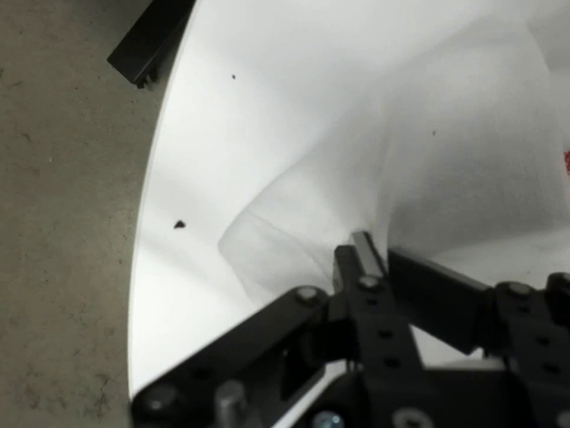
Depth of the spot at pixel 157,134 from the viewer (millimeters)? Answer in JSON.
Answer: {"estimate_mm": 196}
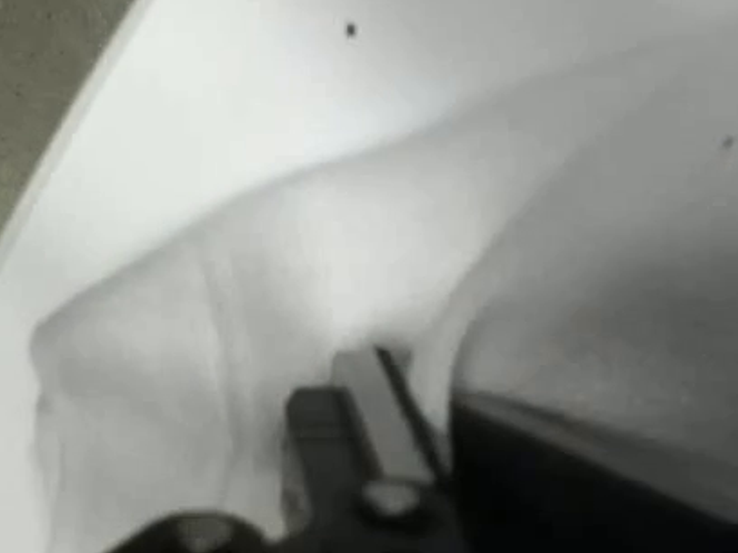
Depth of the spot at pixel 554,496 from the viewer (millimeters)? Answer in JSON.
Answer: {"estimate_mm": 144}
